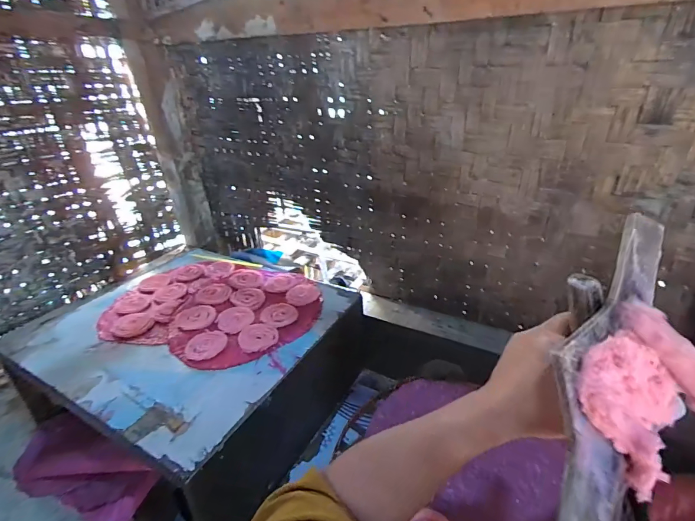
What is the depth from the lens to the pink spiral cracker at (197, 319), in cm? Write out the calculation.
Opposite edges: (173, 324), (216, 313)
True size parallel to the image plane ≈ 10.0 cm
Apparent size = √((216 − 173)² + (324 − 313)²) = 44 px
Focal length ≈ 380 px
Distance = focal length × true size ÷ apparent size = 380 × 10.0 ÷ 44 = 86.4 cm
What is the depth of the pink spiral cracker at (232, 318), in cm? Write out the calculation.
Opposite edges: (216, 320), (254, 320)
True size parallel to the image plane ≈ 8.4 cm
Apparent size = 254 − 216 = 38 px
Distance = focal length × true size ÷ apparent size = 380 × 8.4 ÷ 38 = 84.0 cm
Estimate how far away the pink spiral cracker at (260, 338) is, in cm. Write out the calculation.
Opposite edges: (237, 337), (279, 337)
True size parallel to the image plane ≈ 8.6 cm
Apparent size = 279 − 237 = 42 px
Distance = focal length × true size ÷ apparent size = 380 × 8.6 ÷ 42 = 77.8 cm
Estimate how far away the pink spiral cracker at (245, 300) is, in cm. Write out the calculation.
Opposite edges: (231, 294), (264, 301)
True size parallel to the image plane ≈ 8.1 cm
Apparent size = √((264 − 231)² + (301 − 294)²) = 34 px
Distance = focal length × true size ÷ apparent size = 380 × 8.1 ÷ 34 = 90.5 cm
